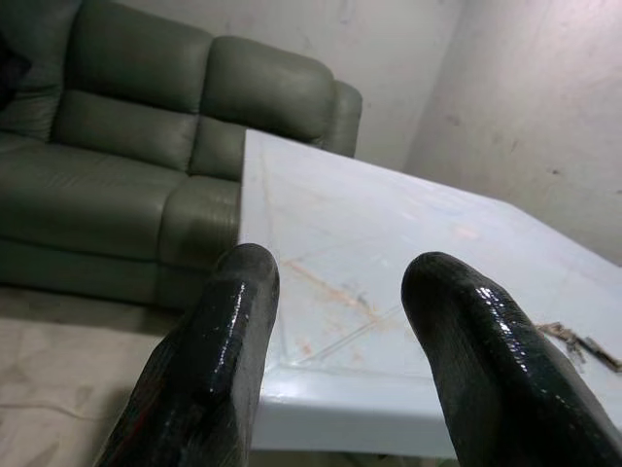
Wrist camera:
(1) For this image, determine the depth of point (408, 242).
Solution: 54.9 cm
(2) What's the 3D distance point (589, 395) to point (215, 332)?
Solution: 5.8 cm
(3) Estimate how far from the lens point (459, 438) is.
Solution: 7.3 cm
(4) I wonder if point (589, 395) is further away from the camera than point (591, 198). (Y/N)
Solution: N
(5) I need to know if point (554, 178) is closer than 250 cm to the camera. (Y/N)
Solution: Y
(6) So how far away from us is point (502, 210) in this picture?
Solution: 94.2 cm
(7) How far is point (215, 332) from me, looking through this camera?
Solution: 6.3 cm
